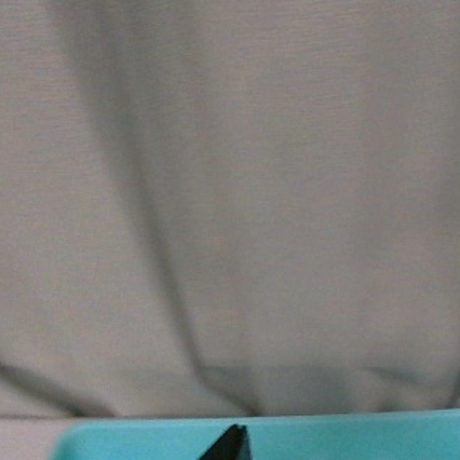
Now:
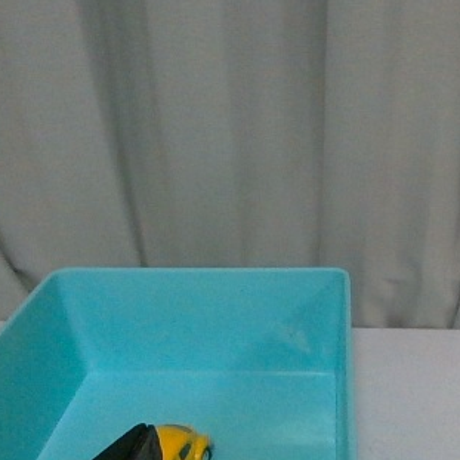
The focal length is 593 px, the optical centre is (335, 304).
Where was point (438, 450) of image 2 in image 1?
out of view
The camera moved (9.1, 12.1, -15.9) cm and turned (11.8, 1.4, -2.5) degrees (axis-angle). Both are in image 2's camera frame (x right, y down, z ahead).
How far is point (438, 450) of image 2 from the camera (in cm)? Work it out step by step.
In image 1: out of view, so can't triangulate
Depth ≈ 44.3 cm
